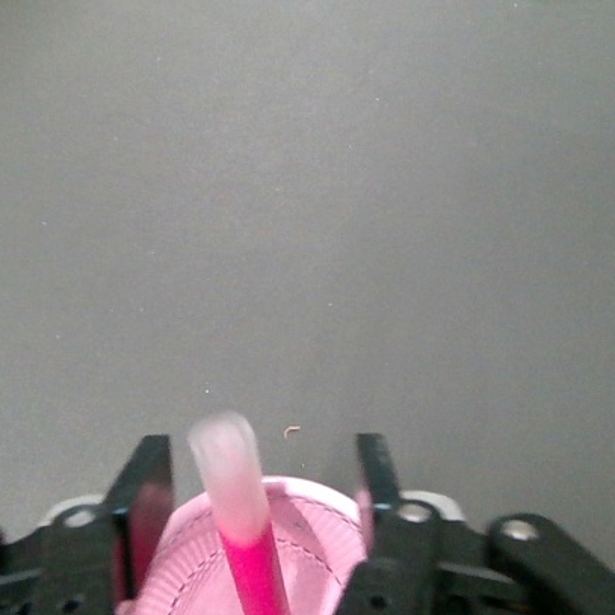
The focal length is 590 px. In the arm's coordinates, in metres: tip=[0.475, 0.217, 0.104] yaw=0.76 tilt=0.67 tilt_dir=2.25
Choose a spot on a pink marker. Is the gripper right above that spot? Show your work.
Pink marker: at (239, 520)
Going straight down, the gripper lands at: (264, 490)
Error right in the picture: about -0.005 m
Error up in the picture: about -0.010 m
Picture right, in the arm's axes = (cos(yaw), sin(yaw)) = (cos(0.76), sin(0.76)) = (0.725, 0.689)
Picture up, in the arm's axes = (-sin(yaw), cos(yaw)) = (-0.689, 0.725)
Move = error right * picture right + error up * picture up = -0.005 * (0.725, 0.689) + (-0.010) * (-0.689, 0.725) = (0.003, -0.011) m
New position = tip + move = (0.475, 0.217) + (0.003, -0.011) = (0.478, 0.206) m
Distance to move = sqrt(0.003^2 + (-0.011)^2) = 0.011 m
Lined up (within 0.02 m)? 0.011 < 0.02, so yes
